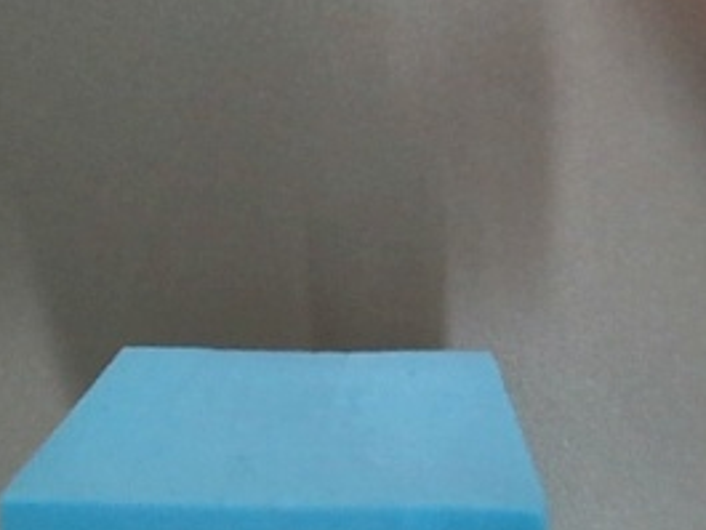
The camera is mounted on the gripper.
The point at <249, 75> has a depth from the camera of 18 centimetres.
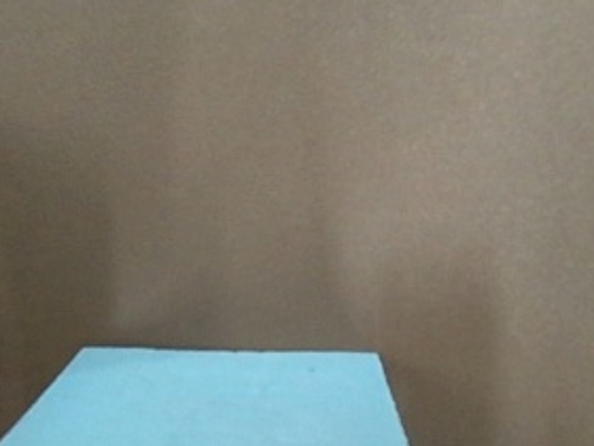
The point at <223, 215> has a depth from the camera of 16 centimetres.
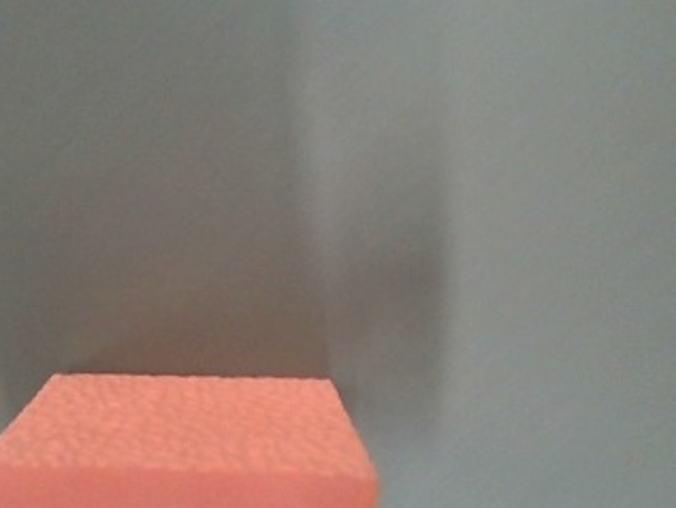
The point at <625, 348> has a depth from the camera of 18 centimetres.
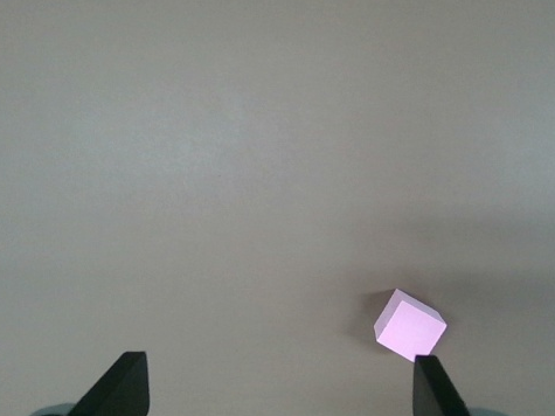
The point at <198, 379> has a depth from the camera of 63 centimetres.
